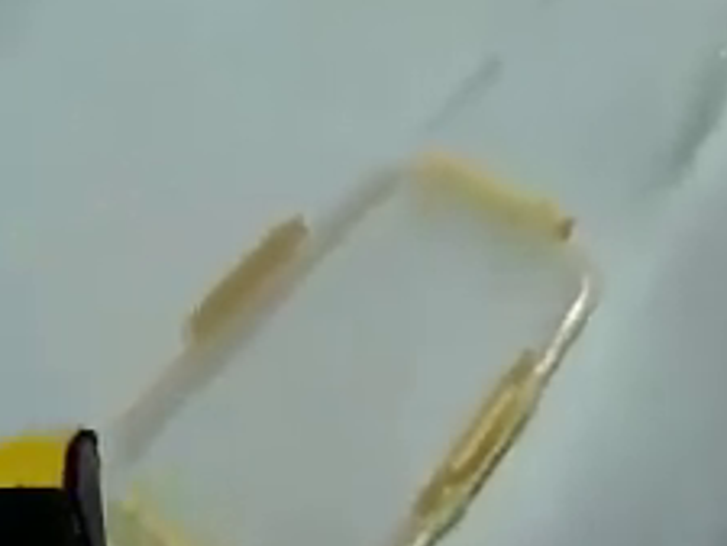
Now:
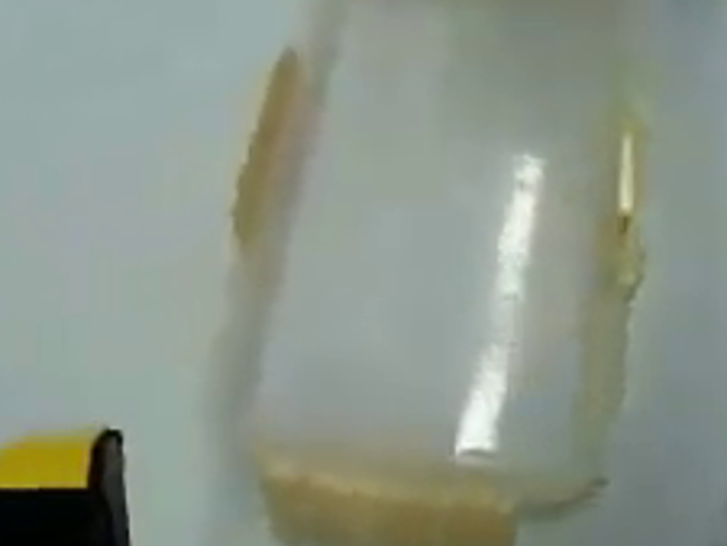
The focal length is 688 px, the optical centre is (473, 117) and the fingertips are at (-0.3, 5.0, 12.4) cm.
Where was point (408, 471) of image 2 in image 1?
out of view
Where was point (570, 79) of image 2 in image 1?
[498, 344]
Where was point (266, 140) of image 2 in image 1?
[244, 281]
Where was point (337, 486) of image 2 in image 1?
out of view
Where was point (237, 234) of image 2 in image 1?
[193, 333]
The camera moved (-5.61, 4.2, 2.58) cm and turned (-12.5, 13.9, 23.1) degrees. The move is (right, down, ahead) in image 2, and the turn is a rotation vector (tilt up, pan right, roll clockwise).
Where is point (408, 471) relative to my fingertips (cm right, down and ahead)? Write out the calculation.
Match in image 1: out of view, so can't triangulate
Depth ~ 16.2 cm
Right of the camera ~ -1.7 cm
Down from the camera ~ 9.2 cm
Offset = (right, down, depth) - fingertips = (-1.7, 9.2, 16.2) - (-0.3, 5.0, 12.4) = (-1.4, 4.2, 3.8) cm
Would the fingertips close on that exact spot? no
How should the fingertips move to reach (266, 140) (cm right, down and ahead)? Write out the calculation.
Match in image 1: (244, 281)
Lens distortion: large, but it mostly cancels out here
Without the rotation = (244, 281) rotated by (12.5, -13.9, -23.1) degrees = (120, 255)
Disparity in x = 120 - 266 = -146 px
Pixels from centre = 120 - 473 = -353 px
Depth = (focal length * move right - pixels from centre * move ahead) / disparity = (688 * (-5.61) - (-353) * 2.58) / (-146) = (-3859.68 - (-910.74)) / (-146) = -2948.94 / (-146) = 20.2 cm
Right of the camera ~ -6.3 cm
Down from the camera ~ 0.7 cm
Offset = (right, down, depth) - fingertips = (-6.3, 0.7, 20.2) - (-0.3, 5.0, 12.4) = (-6.0, -4.3, 7.8) cm
Would the fingertips close on that exact spot? no
